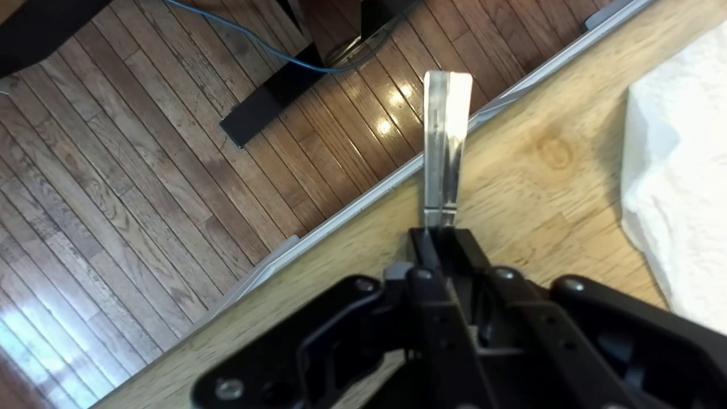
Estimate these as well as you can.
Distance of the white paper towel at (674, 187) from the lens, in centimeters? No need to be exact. 17 cm
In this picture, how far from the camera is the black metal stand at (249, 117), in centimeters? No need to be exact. 93 cm
